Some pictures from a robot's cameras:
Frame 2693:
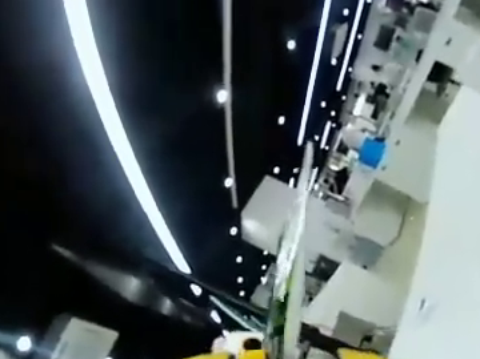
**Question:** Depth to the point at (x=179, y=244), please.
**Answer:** around 12.0ft

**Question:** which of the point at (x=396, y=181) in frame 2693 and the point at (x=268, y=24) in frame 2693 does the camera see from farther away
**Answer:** the point at (x=268, y=24) in frame 2693

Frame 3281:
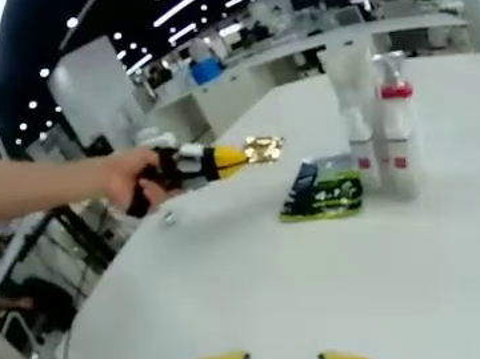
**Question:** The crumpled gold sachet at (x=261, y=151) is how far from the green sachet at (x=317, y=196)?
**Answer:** around 0.3ft

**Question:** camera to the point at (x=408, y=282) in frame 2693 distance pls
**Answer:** around 7.0ft

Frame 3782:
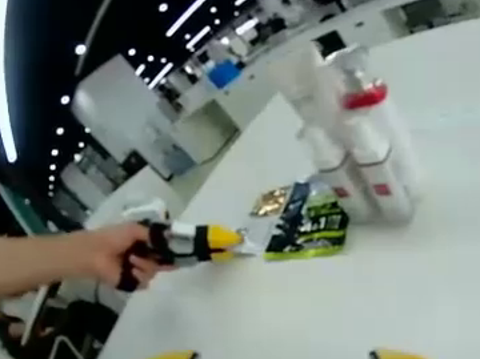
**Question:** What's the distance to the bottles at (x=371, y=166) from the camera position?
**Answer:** around 0.7ft

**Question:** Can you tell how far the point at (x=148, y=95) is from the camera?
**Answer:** around 14.8ft

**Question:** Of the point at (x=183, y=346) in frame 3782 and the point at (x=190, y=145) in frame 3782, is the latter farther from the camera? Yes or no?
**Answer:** yes

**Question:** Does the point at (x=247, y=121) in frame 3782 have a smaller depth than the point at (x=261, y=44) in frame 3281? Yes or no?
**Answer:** yes

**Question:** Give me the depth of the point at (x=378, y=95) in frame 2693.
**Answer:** around 15.9ft

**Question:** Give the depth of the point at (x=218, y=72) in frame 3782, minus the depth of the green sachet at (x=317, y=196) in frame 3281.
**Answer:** 8.3ft

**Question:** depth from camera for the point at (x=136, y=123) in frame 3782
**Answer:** around 14.2ft

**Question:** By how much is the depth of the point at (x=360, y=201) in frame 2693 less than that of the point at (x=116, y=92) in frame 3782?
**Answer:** 3.1ft

